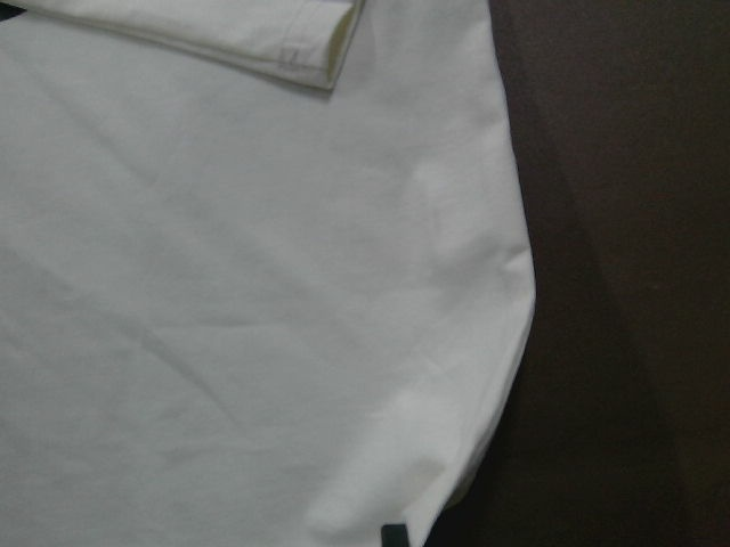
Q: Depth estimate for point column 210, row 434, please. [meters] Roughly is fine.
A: Point column 210, row 434 sits about 0.21m away.
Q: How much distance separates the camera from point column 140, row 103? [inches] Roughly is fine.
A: Looks like 8in.
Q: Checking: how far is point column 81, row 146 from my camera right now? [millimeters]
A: Estimated at 220mm.
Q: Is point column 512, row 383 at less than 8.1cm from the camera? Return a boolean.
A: False
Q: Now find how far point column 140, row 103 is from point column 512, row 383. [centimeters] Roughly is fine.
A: That's roughly 18cm.
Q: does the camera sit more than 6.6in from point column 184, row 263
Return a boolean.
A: True
